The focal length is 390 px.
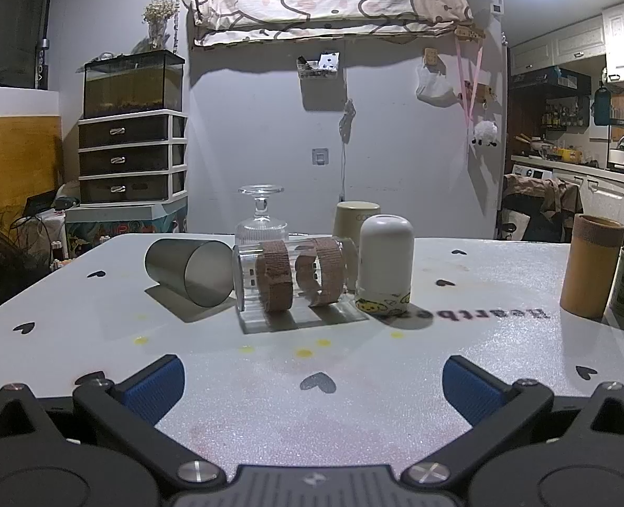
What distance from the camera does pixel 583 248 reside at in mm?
394

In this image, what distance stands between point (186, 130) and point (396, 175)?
2.440ft

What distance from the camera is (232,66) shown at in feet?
4.00

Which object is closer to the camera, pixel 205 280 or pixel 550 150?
pixel 205 280

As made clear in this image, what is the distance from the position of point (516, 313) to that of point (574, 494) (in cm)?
43.1

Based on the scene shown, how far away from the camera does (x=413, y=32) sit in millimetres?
1137

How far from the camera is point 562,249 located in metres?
0.71

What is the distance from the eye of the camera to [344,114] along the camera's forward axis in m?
1.26

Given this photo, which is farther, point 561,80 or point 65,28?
point 561,80

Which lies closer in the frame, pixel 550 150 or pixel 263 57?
pixel 263 57

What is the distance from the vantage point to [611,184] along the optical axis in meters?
1.80

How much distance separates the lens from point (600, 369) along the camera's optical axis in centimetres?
29.3

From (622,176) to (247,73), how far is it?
2.05 meters

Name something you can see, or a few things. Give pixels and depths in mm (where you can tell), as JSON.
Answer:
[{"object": "stemmed glass", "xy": [262, 215]}, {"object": "tank", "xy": [133, 84], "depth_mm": 1065}, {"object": "table", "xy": [472, 357]}, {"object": "white cup", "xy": [385, 270], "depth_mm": 417}, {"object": "clear glass", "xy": [296, 281]}, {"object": "grey cup", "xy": [190, 271], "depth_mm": 407}]

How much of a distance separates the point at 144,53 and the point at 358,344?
1142 millimetres

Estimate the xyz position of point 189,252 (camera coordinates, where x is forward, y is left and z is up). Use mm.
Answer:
(411, 132, 2)

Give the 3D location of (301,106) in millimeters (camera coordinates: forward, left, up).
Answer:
(1255, 35, 495)

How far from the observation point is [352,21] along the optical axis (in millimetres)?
1131
